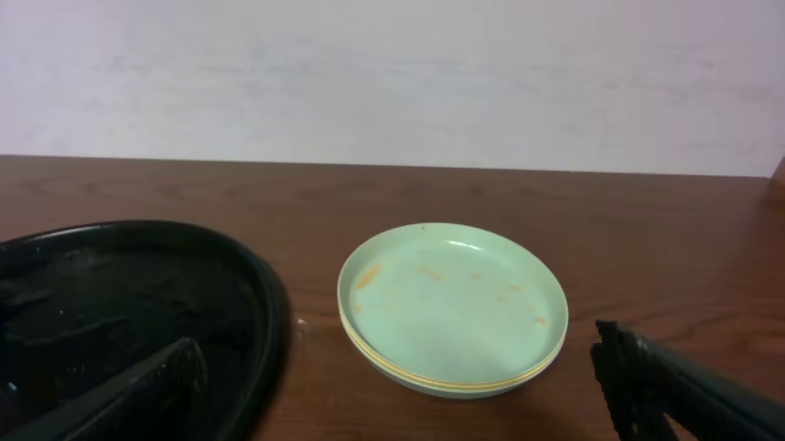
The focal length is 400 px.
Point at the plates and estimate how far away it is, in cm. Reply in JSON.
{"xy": [453, 306], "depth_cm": 33.8}
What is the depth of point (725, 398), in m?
0.061
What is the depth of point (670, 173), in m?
0.617
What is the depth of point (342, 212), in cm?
49.2
